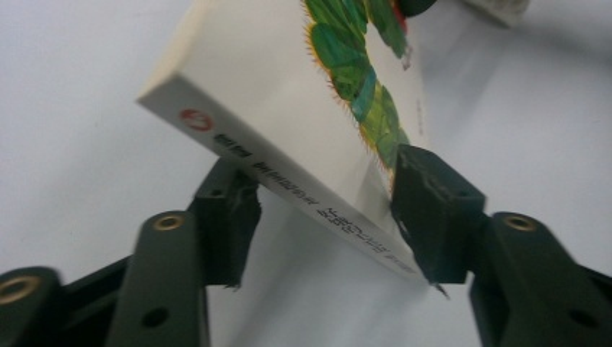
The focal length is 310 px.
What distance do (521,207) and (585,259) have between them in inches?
1.51

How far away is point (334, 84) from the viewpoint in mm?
96

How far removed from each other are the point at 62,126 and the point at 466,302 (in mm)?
209

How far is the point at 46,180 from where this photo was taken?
0.138 m

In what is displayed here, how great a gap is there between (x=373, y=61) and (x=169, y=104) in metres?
0.095

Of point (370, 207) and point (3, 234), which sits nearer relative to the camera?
point (370, 207)

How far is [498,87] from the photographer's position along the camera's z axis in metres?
0.218

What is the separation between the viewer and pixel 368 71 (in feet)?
0.408

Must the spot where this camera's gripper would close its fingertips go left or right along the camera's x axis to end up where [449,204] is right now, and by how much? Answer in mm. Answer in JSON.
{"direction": "right", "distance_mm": 24}

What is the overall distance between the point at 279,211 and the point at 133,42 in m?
0.135

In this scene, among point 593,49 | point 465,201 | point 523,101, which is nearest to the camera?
point 465,201

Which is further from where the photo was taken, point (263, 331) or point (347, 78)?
point (263, 331)

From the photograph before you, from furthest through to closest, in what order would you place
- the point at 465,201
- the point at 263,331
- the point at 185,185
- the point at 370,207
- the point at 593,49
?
the point at 593,49 > the point at 185,185 > the point at 263,331 > the point at 370,207 > the point at 465,201

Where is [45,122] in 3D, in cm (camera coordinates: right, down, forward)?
(-12.7, -2.5, 15.1)

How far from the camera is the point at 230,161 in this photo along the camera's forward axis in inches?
3.11

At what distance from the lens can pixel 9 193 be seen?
0.436 ft

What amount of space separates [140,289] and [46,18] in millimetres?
207

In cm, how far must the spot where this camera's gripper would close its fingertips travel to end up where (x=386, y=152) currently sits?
2.4

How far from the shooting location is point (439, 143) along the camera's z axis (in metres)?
0.184

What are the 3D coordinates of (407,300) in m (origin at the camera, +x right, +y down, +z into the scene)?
(0.045, 0.056, 0.138)

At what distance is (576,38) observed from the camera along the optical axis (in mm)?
265

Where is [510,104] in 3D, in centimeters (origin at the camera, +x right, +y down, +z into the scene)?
(13.9, -4.7, 21.1)

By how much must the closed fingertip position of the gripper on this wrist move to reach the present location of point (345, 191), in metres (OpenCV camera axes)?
(0.001, 0.003, -0.023)

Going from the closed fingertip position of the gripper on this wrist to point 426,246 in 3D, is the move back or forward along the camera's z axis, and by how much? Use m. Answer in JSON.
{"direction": "back", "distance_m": 0.026}

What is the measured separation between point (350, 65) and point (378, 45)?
0.168 ft

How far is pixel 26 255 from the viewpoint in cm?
12.3

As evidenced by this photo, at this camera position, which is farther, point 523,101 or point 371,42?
point 523,101
